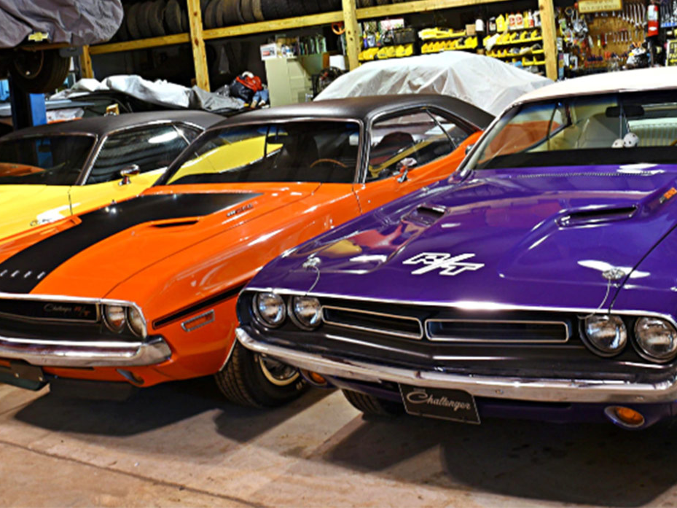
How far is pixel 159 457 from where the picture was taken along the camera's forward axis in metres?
3.71

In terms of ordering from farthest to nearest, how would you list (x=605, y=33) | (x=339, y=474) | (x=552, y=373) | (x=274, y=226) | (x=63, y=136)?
(x=605, y=33) > (x=63, y=136) > (x=274, y=226) > (x=339, y=474) > (x=552, y=373)

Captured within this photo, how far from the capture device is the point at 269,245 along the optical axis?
13.5ft

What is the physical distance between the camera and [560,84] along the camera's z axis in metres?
4.48

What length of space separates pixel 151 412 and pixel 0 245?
1.20 meters

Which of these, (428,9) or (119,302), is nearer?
(119,302)

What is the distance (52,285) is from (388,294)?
5.36ft

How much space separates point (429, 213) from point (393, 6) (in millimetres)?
9600

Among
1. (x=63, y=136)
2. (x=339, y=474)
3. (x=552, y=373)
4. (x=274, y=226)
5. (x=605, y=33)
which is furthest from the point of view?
(x=605, y=33)

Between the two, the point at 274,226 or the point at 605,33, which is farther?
the point at 605,33

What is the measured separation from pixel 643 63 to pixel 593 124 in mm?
7292

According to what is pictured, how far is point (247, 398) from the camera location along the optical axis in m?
3.99

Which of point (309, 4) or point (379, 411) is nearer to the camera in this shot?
point (379, 411)

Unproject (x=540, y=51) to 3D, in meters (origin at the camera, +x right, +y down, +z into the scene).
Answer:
(2.56, -2.57, 11.70)

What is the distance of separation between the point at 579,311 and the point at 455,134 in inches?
121

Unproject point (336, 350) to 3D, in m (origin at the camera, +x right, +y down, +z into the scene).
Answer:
(-0.01, 0.33, 3.07)

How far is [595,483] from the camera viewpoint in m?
3.04

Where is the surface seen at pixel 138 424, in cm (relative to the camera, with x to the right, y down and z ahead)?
(-91, 77, 412)

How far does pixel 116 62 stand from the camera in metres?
17.2

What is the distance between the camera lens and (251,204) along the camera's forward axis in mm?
4422

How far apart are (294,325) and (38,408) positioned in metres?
1.90

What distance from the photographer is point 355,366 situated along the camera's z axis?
9.78 ft

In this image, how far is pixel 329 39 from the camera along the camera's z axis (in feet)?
47.0
